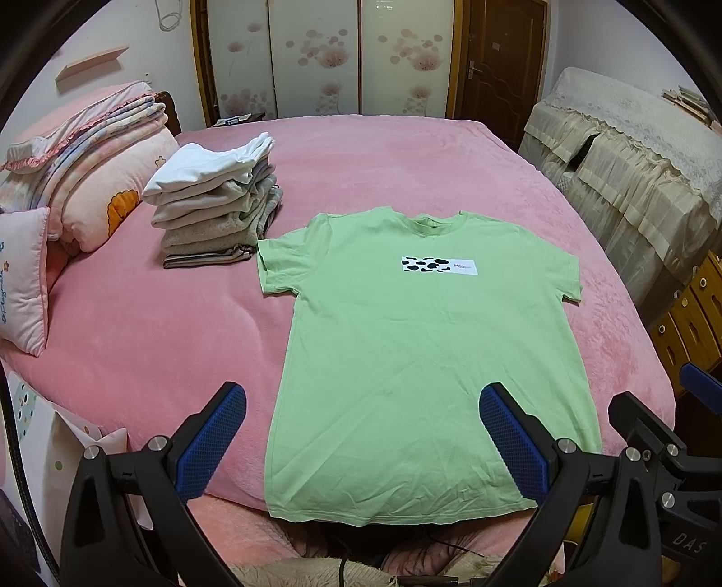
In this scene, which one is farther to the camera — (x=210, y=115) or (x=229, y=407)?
(x=210, y=115)

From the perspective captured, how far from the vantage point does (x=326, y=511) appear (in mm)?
264

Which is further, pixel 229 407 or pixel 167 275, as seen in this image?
pixel 167 275

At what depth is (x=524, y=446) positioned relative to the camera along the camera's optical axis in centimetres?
7.0

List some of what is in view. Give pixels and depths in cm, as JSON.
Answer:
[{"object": "bed", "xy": [158, 325], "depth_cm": 40.2}, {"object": "short-sleeved T-shirt", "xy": [419, 361], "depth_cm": 36.4}]

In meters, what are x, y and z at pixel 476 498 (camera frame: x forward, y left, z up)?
(0.264, -0.147, -0.241)

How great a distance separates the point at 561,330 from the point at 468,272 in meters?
0.200

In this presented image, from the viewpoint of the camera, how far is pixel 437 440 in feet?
0.980

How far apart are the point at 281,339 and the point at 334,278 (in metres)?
0.133

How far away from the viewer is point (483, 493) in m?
0.263

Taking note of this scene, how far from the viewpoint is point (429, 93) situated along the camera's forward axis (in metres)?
1.634

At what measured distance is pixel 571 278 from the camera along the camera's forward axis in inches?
17.63

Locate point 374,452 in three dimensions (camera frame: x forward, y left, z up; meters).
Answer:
(0.296, -0.018, -0.172)

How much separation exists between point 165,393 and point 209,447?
1.157 ft

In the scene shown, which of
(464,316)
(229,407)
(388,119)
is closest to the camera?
(229,407)

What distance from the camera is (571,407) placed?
0.977 feet

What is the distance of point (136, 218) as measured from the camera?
66.1 cm

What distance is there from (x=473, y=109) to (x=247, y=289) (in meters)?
2.872
